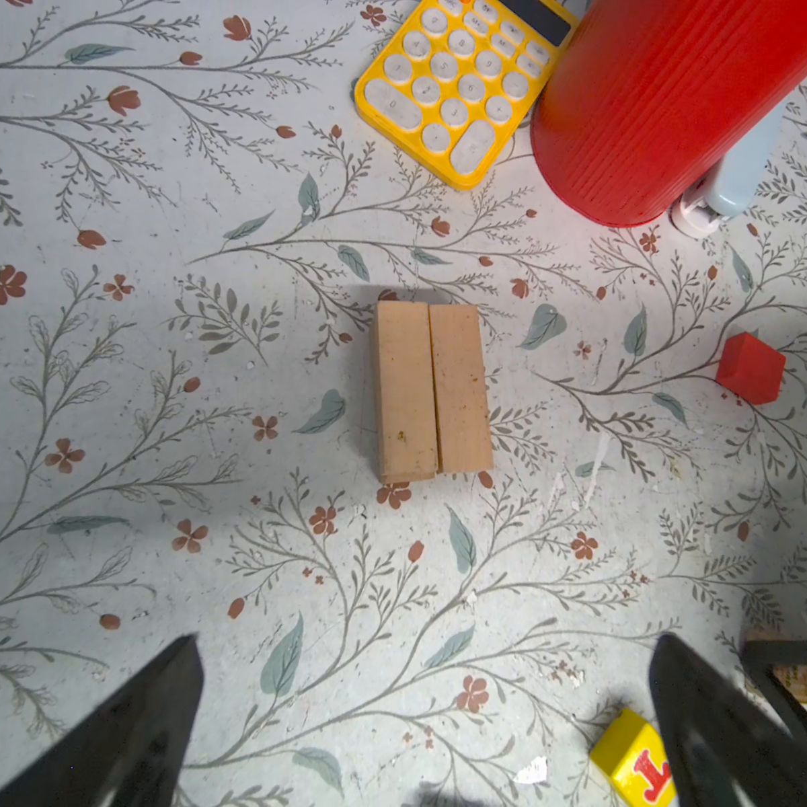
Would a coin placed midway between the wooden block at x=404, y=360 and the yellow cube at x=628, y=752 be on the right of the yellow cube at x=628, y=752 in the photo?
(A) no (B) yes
(A)
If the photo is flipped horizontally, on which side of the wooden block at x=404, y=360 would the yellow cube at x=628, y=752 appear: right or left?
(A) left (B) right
(A)
